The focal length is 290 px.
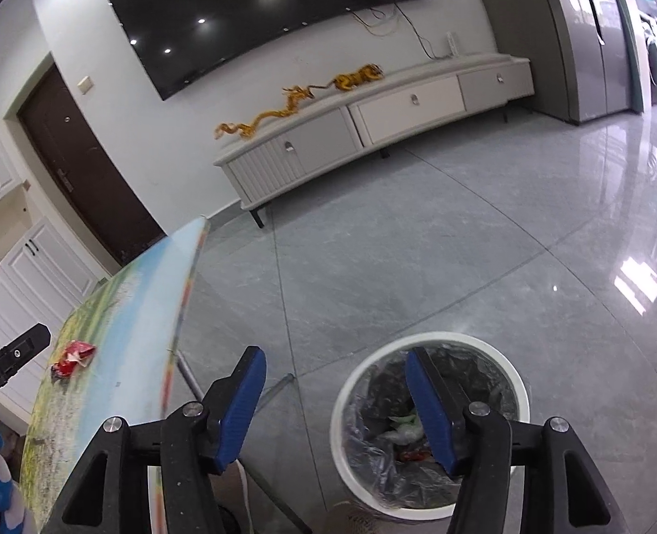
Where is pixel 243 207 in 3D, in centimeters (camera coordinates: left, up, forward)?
(40.9, 28.5, 133.2)

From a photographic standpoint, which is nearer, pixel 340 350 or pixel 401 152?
pixel 340 350

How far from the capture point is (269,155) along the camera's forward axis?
1.21 metres

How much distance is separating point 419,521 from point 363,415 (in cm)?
16.3

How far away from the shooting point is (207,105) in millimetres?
1240

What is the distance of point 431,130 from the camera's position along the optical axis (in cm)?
150.3

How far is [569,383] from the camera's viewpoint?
41.6 cm

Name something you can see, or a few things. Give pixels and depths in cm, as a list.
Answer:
- white trash bin (337, 422): 33.6 cm

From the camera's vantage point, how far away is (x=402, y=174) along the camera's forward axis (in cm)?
125.4

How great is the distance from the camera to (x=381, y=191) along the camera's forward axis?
121.0 cm

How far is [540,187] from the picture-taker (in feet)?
2.79

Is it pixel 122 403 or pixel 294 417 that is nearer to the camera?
pixel 122 403

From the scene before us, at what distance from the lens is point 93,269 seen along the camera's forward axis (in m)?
1.98

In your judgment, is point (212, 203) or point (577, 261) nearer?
point (577, 261)

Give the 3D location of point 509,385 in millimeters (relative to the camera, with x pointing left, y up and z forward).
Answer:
(-221, -142, 283)

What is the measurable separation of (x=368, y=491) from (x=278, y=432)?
0.44 metres

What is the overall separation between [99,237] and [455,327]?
2.82 m

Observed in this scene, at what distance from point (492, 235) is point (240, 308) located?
2.967 ft
